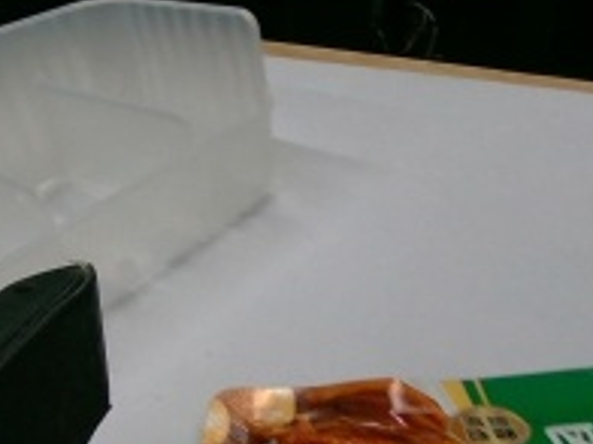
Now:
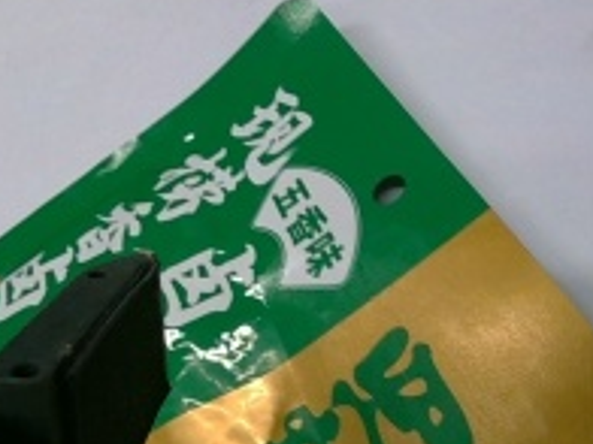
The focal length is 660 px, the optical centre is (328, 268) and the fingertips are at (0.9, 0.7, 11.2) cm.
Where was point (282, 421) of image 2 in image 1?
out of view
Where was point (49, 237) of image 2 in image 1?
[588, 409]
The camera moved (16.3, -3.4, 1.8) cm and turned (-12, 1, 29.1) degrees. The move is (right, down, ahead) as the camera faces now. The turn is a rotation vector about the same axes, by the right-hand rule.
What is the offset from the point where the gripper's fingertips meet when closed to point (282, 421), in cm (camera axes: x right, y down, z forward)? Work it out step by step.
Match in image 1: out of view, so can't triangulate
Estimated depth ≈ 13.0 cm
Right of the camera = (x - centre x) * depth / focal length = (282 - 328) * 13.0 / 660 = -0.9 cm
Down from the camera = (y - centre y) * depth / focal length = (421 - 268) * 13.0 / 660 = 3.0 cm
From the fingertips = (right, down, depth) - fingertips = (-0.9, 3.0, 13.0) - (0.9, 0.7, 11.2) = (-1.8, 2.3, 1.8) cm
Would closing now pinch that exact spot? no
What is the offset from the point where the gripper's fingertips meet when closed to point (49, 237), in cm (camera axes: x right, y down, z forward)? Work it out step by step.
Match in image 1: (588, 409)
Lens distortion: small
With the camera's turn undone = (588, 409) rotated by (12, -1, -29.1) degrees = (576, 135)
Disparity in x = 576 - 49 = 527 px
Pixels from centre = 576 - 328 = 248 px
Depth = (focal length * move right - pixels from centre * move ahead) / disparity = (660 * 16.3 - 248 * 1.8) / 527 = (10758 - 446.4) / 527 = 10311.6 / 527 = 19.6 cm
Right of the camera = (x - centre x) * depth / focal length = (49 - 328) * 19.6 / 660 = -8.3 cm
Down from the camera = (y - centre y) * depth / focal length = (237 - 268) * 19.6 / 660 = -0.9 cm
From the fingertips = (right, down, depth) - fingertips = (-8.3, -0.9, 19.6) - (0.9, 0.7, 11.2) = (-9.2, -1.6, 8.4) cm
Would closing now pinch that exact spot? no
